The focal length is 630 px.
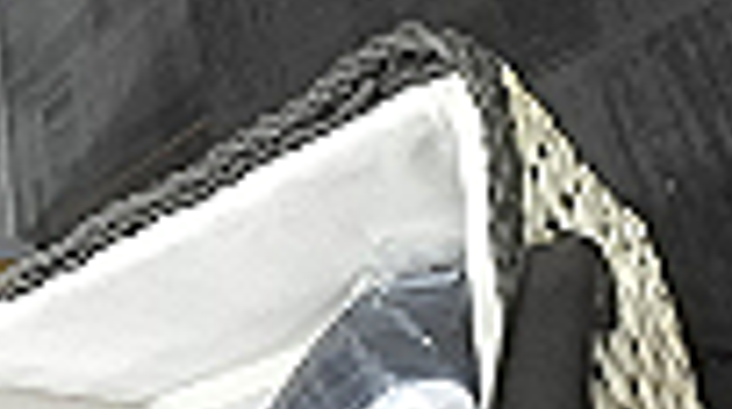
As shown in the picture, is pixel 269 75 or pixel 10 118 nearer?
pixel 269 75

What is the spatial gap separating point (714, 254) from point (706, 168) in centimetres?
9.8

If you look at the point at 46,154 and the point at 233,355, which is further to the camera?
the point at 46,154

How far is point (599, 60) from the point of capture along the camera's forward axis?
0.780m

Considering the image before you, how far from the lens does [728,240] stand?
0.668 m

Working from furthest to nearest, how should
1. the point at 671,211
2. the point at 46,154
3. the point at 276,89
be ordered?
the point at 46,154, the point at 276,89, the point at 671,211

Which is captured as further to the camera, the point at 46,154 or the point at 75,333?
the point at 46,154

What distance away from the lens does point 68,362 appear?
14.76 inches

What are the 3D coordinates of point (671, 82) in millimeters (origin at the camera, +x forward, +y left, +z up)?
(723, -357, 143)

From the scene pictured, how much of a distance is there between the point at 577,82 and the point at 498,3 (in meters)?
0.172

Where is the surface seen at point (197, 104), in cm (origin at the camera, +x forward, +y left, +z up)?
(129.1, 33.6, 20.0)

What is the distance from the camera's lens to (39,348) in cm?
35.8

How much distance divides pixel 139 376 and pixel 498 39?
2.186 feet

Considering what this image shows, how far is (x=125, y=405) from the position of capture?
1.399 ft

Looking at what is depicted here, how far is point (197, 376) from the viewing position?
15.68 inches

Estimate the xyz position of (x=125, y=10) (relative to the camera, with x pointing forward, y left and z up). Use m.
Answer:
(1.490, 0.547, 0.441)

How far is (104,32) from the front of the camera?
154.5 centimetres

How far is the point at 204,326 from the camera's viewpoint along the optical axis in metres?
0.345

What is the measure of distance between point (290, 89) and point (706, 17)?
2.187 feet

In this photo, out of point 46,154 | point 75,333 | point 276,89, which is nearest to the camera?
point 75,333

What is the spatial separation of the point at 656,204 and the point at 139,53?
1.153 meters

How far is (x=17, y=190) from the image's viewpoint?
177.8cm

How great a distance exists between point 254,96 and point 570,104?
1.993 feet
